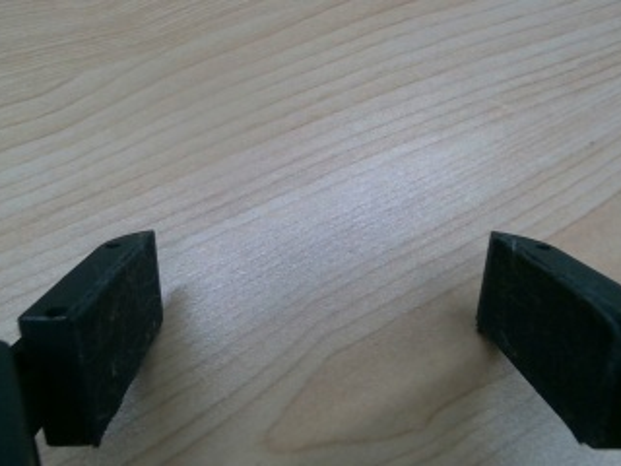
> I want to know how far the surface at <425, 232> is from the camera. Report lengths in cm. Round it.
12 cm
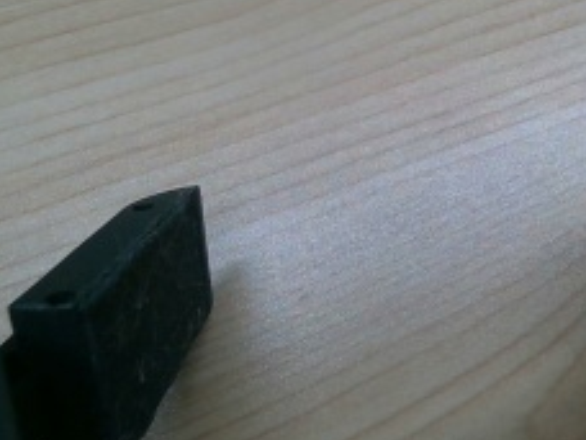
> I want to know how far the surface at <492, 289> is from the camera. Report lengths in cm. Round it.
10 cm
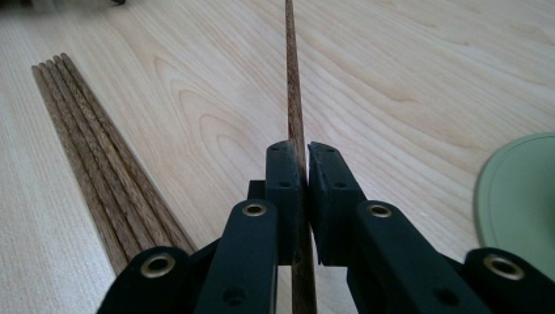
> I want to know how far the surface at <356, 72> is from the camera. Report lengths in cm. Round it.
22 cm
